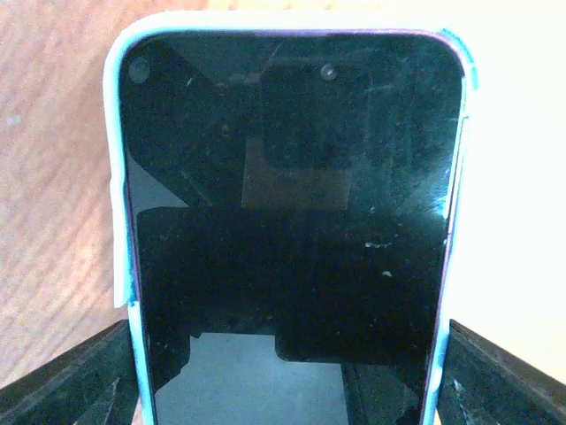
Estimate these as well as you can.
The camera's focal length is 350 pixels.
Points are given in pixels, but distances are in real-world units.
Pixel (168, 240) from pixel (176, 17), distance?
47 mm.
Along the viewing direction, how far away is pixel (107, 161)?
82 mm.
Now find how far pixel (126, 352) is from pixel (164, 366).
10 mm.
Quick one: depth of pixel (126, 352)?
86 mm.
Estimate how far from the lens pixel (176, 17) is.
70 mm.
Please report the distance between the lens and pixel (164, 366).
87 mm.
